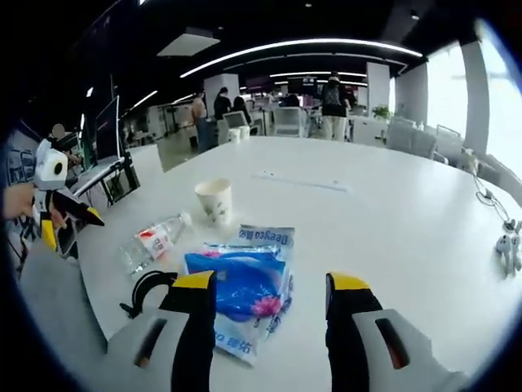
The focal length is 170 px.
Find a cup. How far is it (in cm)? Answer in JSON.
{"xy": [216, 202], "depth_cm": 30.4}
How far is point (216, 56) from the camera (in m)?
3.225
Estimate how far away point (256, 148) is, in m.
0.850
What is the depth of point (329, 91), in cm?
212.7
